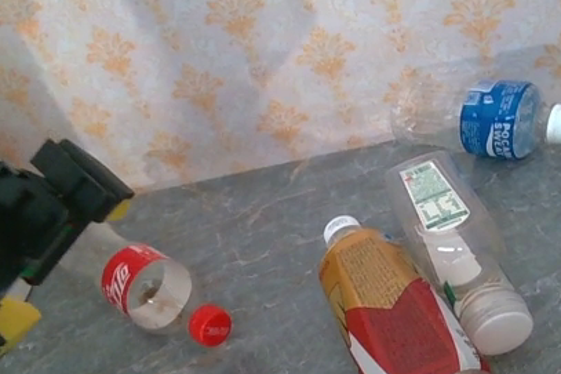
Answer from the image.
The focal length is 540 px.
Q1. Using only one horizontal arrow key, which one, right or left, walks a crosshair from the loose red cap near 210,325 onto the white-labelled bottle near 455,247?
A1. right

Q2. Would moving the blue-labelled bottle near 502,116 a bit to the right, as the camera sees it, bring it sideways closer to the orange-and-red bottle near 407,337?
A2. no

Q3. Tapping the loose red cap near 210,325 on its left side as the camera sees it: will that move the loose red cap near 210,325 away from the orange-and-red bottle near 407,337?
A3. no

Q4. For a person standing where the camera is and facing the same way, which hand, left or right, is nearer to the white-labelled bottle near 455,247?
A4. right

